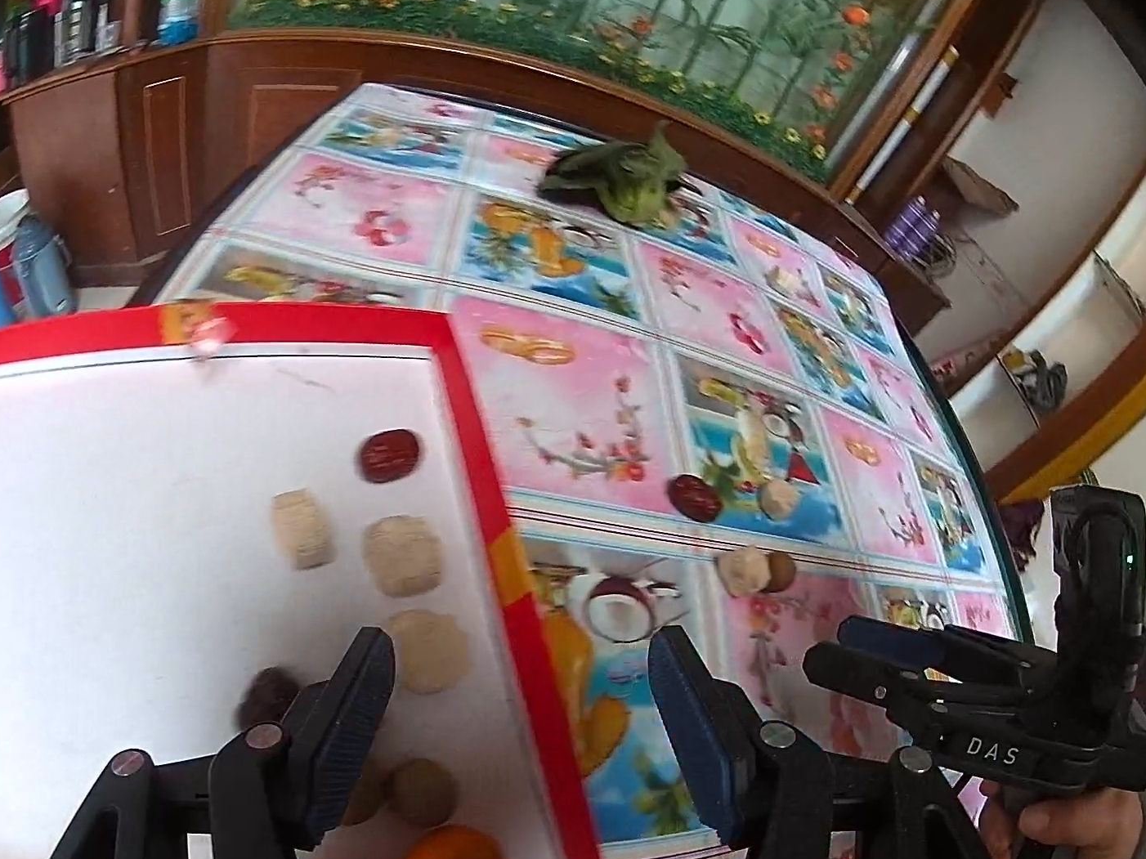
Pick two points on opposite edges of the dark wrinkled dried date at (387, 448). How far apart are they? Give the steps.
Physical size ≈ 2.0 cm
Edges: (383, 431), (395, 479)
Size in pixels = sqrt((395 - 383)^2 + (479 - 431)^2) = 49 px
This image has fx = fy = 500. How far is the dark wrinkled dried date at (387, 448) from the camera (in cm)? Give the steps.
Depth = focal length * physical size / size in pixels = 500 * 2.0 / 49 = 20.4 cm
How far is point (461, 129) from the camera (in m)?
0.42
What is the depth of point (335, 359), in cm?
21.8
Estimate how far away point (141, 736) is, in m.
0.12
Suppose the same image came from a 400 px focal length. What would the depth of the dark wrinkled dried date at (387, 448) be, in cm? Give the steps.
Depth = focal length * physical size / size in pixels = 400 * 2.0 / 49 = 16.3 cm
